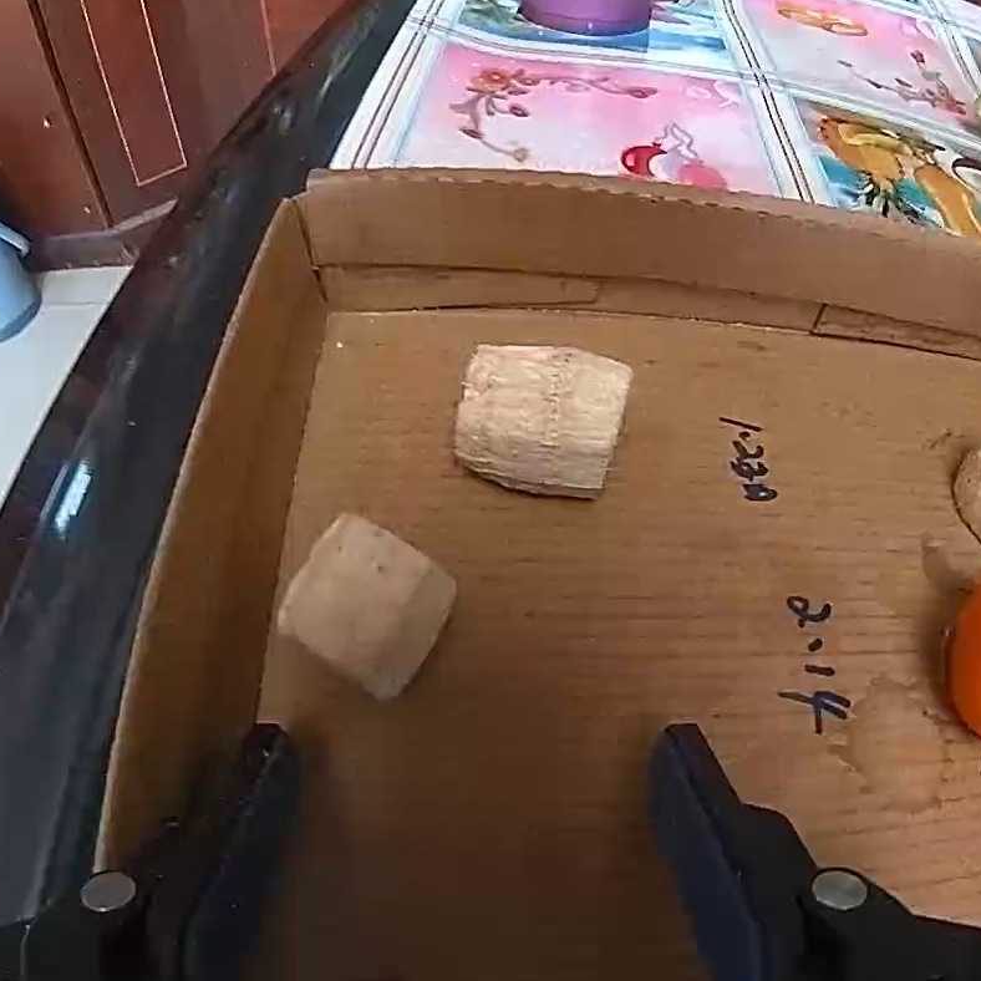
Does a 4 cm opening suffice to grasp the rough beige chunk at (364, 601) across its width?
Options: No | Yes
Yes
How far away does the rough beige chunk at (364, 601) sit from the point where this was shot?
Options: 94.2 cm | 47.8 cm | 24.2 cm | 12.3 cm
12.3 cm
